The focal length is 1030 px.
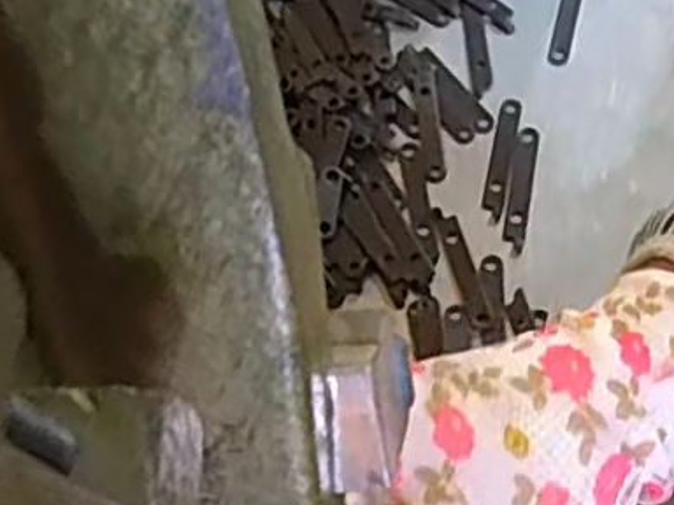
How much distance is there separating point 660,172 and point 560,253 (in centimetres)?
4.9

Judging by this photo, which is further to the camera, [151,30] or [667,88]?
[667,88]

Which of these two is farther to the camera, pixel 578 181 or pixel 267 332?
pixel 578 181

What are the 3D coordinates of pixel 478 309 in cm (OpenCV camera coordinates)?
(5.1, 2.0, 36.8)

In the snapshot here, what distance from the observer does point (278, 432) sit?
135mm

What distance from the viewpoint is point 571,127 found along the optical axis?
39.9 cm

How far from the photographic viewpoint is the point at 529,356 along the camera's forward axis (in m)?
0.248

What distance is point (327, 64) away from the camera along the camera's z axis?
42.9 cm

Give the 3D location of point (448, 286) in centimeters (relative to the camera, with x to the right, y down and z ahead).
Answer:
(4.1, 1.2, 37.6)

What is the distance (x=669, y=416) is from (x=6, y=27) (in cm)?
18.2

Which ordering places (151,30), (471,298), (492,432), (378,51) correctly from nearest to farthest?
(151,30), (492,432), (471,298), (378,51)

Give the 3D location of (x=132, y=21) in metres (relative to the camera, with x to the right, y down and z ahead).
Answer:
(-0.021, -0.024, 0.115)

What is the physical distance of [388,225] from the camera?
39.4 cm

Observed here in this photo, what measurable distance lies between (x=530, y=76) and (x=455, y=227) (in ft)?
0.249

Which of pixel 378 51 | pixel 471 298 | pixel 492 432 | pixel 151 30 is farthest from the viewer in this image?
pixel 378 51

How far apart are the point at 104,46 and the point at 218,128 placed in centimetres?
1.4

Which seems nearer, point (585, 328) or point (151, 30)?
point (151, 30)

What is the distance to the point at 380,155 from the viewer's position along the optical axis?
41.0cm

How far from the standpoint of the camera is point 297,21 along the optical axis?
1.456 ft

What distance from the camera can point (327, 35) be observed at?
1.436 feet

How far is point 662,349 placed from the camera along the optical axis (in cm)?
24.5

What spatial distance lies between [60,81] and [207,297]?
2.9cm

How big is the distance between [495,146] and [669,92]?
7.1 centimetres
